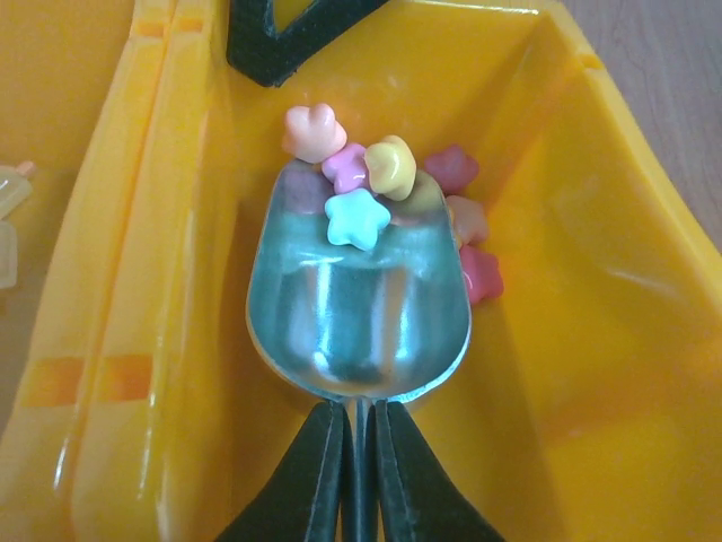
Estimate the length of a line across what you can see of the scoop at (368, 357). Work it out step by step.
Real span ≈ 4.7 cm
Opposite edges: (253, 338), (454, 371)
Span in pixels = √((454 − 253)² + (371 − 338)²) = 204 px
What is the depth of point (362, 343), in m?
0.114
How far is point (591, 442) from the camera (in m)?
0.123
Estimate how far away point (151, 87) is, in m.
0.094
